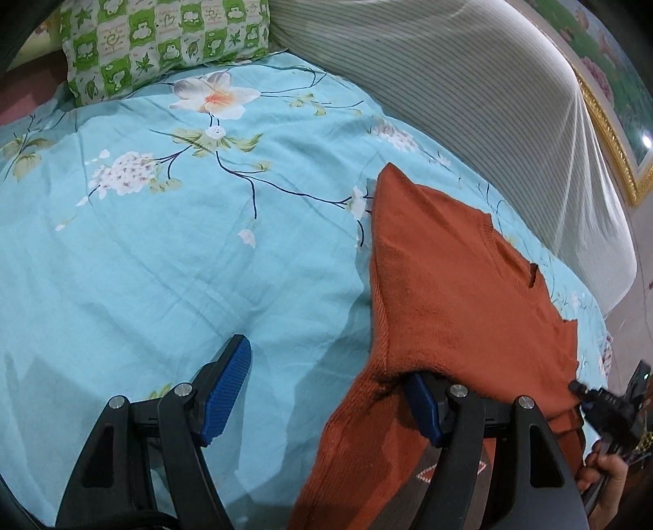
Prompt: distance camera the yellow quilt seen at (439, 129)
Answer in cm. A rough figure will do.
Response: I don't see any yellow quilt in this image.

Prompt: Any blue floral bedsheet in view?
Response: yes

